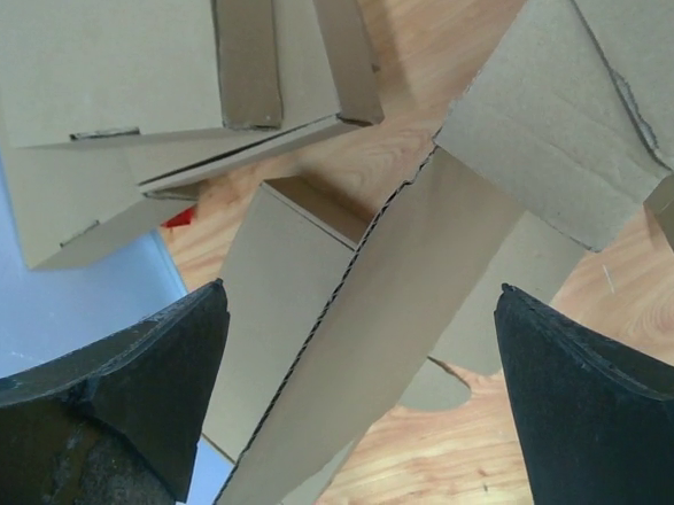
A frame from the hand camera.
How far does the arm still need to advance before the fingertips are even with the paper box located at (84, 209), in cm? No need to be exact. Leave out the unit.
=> 21
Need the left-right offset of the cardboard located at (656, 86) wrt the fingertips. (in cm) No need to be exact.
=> right: 7
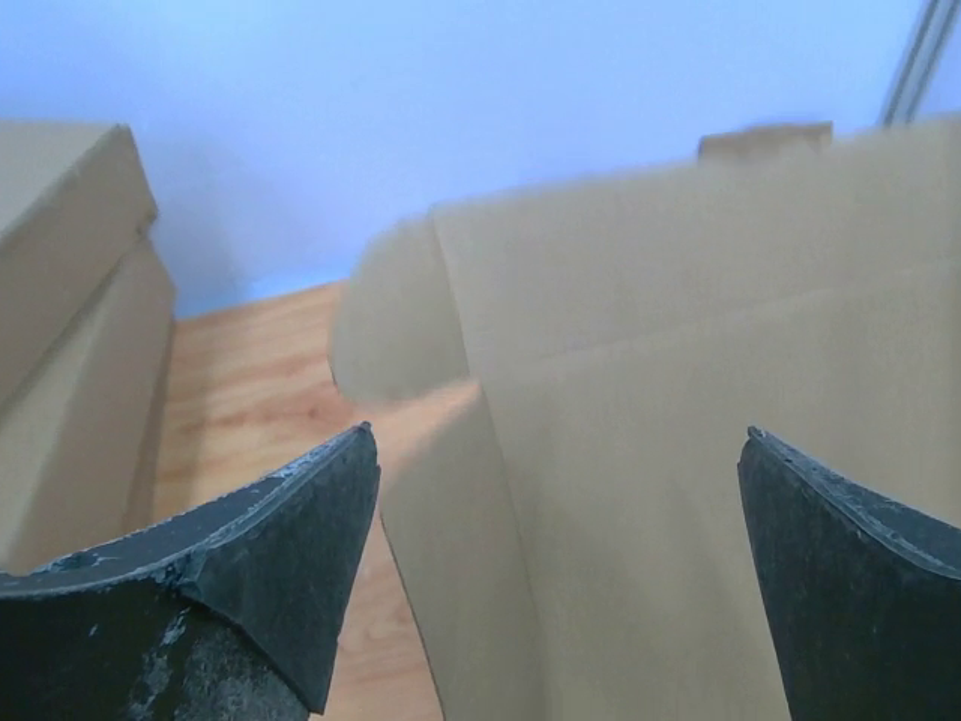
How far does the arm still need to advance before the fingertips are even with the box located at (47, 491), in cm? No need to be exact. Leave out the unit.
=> 5
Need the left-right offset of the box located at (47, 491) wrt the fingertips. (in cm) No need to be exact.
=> left: 23
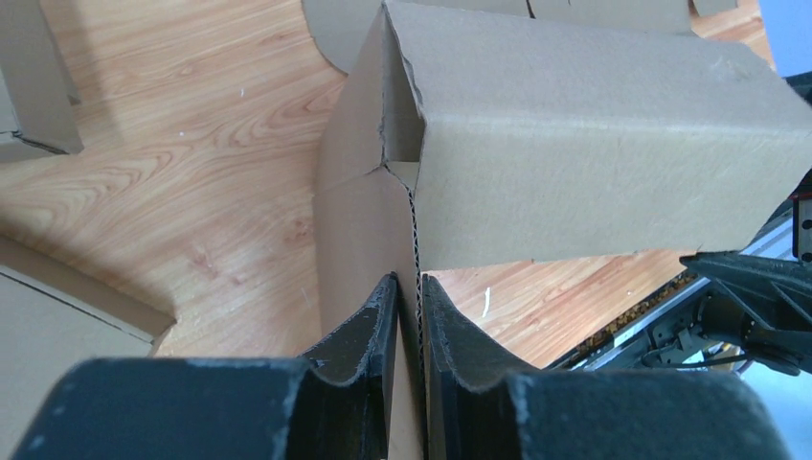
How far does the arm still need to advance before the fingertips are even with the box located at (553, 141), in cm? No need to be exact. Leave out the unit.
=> 3
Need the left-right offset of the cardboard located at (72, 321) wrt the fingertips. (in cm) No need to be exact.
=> left: 24
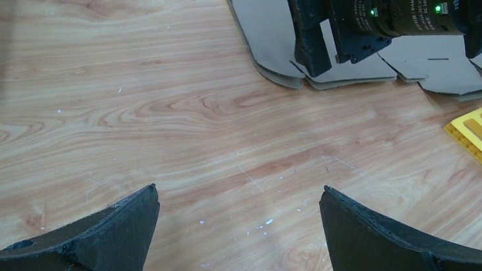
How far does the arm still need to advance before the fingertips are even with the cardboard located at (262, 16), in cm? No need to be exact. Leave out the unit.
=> 37
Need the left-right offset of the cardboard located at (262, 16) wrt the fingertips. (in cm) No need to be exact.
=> right: 3
